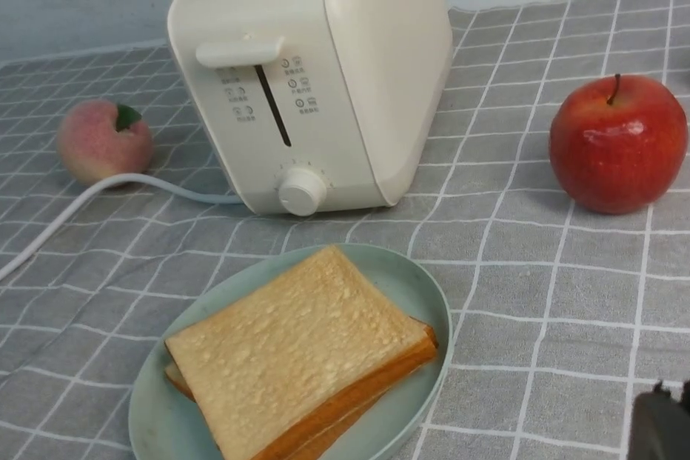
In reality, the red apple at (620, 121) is 7.8 centimetres wide.
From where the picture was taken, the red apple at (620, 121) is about 38.0 centimetres away.
